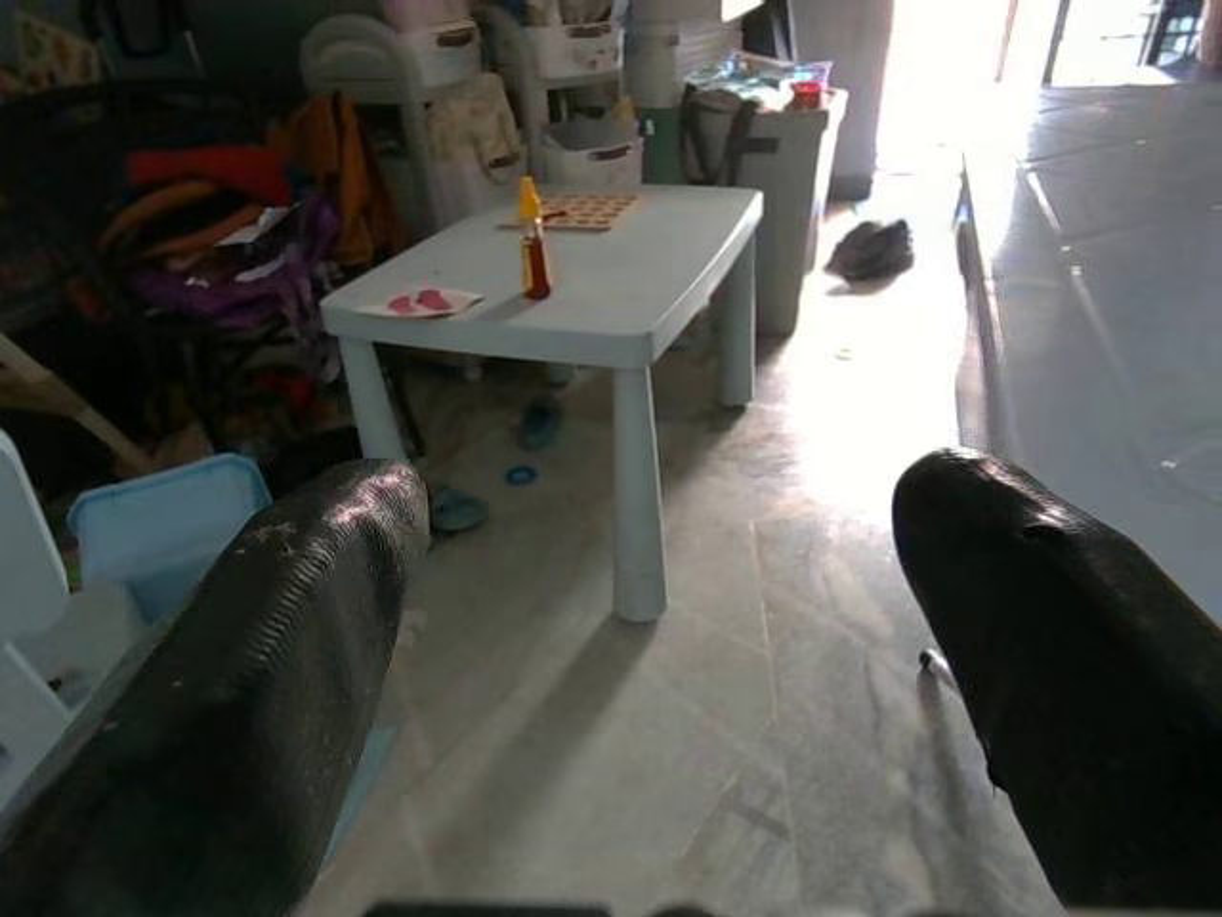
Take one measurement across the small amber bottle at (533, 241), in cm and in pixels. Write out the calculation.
True span: about 15.5 cm
Edge pixels: (529, 176), (538, 298)
Span in pixels = sqrt((538 - 529)^2 + (298 - 176)^2) = 122 px
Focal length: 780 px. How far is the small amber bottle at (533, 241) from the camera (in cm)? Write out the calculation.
Depth = focal length * true span / span in pixels = 780 * 15.5 / 122 = 99.1 cm
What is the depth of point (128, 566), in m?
0.902
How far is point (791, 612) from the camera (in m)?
1.162
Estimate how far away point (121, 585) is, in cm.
88.7
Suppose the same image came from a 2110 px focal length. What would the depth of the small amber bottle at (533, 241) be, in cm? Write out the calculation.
Depth = focal length * true span / span in pixels = 2110 * 15.5 / 122 = 268.1 cm
